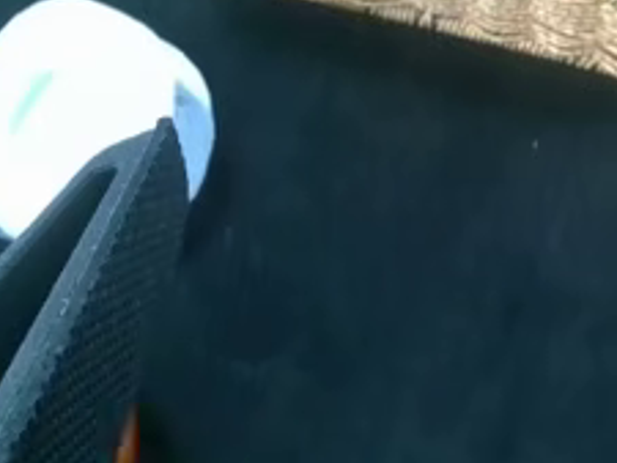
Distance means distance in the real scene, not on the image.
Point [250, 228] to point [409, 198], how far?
Around 0.066 metres.

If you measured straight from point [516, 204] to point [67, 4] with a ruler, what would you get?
It comes to 0.226 metres.

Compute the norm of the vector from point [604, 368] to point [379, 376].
About 0.083 metres, straight-line.

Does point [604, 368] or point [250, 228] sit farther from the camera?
The farther one is point [250, 228].

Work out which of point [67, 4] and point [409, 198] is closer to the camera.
Point [409, 198], by the look of it.

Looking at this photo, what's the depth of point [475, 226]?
About 0.341 metres from the camera.

